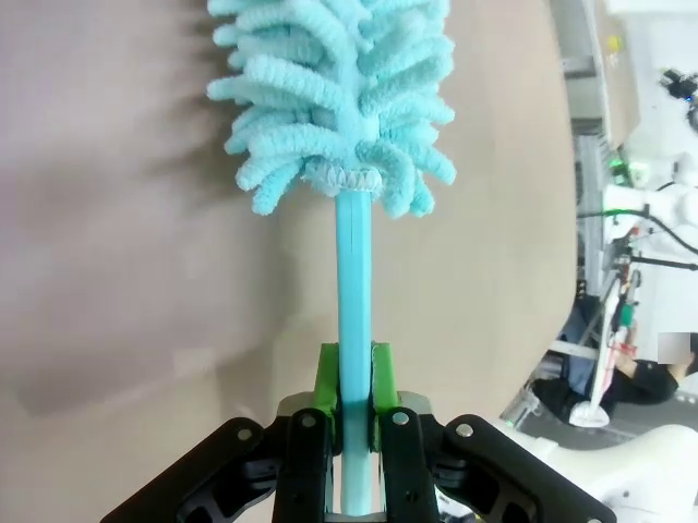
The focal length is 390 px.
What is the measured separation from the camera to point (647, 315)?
2100 millimetres

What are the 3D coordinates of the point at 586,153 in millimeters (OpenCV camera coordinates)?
(713, -394, 1040)

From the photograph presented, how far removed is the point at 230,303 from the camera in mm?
144

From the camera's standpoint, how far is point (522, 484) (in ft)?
0.255

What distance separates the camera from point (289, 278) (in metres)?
0.162

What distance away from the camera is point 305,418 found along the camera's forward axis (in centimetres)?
10.4

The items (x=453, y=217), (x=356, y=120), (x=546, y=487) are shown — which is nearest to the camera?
(x=546, y=487)

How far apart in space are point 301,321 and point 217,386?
0.046 meters

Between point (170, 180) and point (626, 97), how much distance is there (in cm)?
163.2

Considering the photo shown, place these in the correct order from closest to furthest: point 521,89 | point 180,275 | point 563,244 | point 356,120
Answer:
point 356,120 → point 180,275 → point 521,89 → point 563,244

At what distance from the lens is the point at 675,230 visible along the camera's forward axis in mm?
943

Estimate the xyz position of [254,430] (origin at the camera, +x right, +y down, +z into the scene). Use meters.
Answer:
(-0.027, 0.040, 0.097)

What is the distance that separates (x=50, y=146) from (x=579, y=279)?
1422 millimetres

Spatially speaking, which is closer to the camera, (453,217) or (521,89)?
(453,217)

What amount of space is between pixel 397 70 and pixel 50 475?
0.573 feet

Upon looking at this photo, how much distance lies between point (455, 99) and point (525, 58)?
0.470ft

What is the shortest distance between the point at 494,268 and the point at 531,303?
0.097 metres

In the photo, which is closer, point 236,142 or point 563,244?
point 236,142

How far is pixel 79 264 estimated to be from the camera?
0.103 metres

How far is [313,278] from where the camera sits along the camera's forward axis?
6.74 inches

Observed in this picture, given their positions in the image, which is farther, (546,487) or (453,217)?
(453,217)

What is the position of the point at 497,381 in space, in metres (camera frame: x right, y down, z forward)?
(0.125, 0.090, 0.325)

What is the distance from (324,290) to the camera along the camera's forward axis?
0.578 feet
